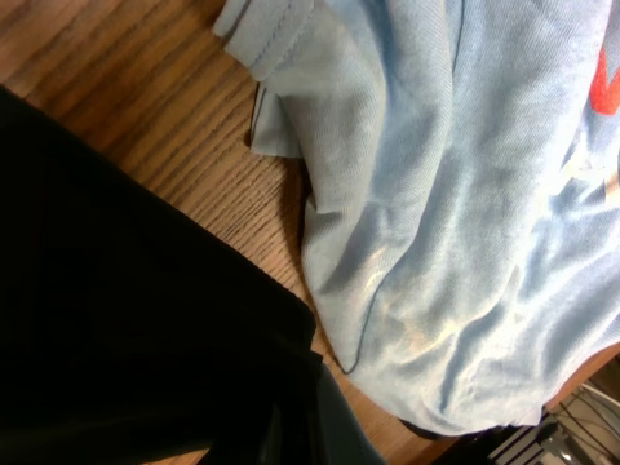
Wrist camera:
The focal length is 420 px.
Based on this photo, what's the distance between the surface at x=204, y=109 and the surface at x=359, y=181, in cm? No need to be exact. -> 6 centimetres.
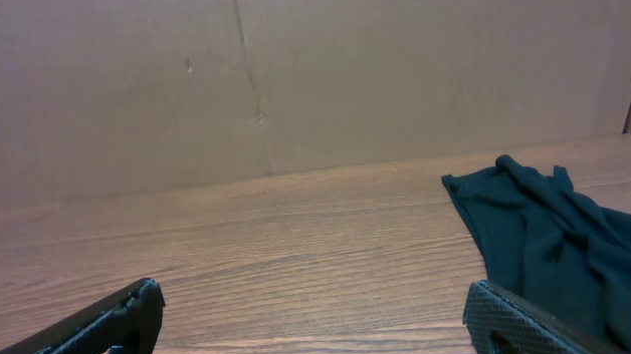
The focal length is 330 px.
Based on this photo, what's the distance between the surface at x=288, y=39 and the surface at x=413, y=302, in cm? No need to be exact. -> 44 centimetres.
